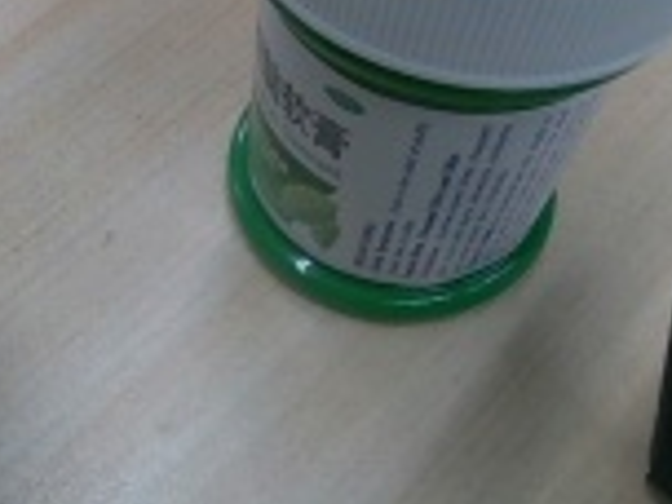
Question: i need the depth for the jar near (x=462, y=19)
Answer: around 6.9 cm

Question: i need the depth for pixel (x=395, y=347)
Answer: around 11.2 cm

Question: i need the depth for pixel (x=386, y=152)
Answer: around 8.6 cm

